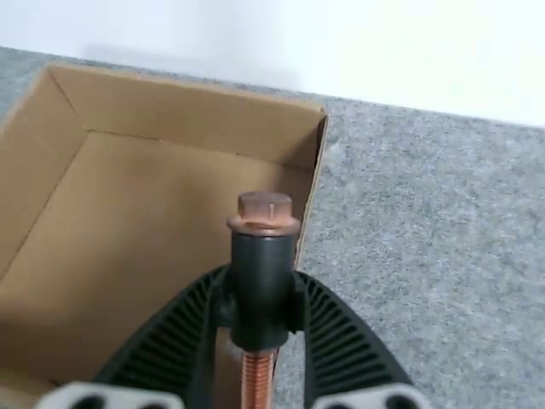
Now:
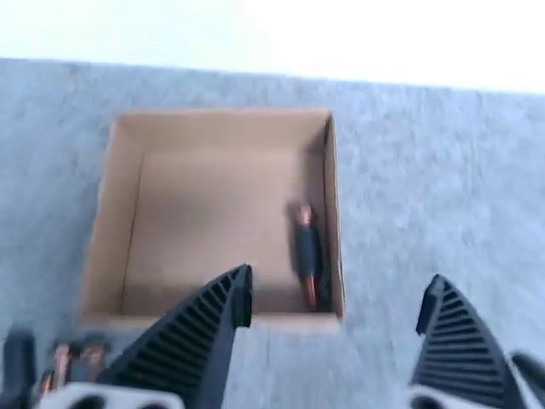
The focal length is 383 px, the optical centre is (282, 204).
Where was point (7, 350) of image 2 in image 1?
out of view
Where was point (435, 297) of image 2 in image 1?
on the gripper
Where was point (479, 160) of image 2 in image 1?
out of view
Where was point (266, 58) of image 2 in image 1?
[349, 85]
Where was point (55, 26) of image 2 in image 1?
[82, 17]
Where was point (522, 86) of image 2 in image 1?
out of view
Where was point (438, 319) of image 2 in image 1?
on the gripper
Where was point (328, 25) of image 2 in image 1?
[451, 44]
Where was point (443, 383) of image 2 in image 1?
on the gripper
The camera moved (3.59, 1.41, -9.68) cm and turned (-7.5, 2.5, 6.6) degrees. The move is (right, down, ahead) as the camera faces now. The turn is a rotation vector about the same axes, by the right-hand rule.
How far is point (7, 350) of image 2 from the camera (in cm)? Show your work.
Same point in image 1: out of view, so can't triangulate
Estimated depth ~ 26.2 cm
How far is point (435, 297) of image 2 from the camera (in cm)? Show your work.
Same point in image 1: it moves with the camera, so can't triangulate
Estimated depth ~ 10.8 cm
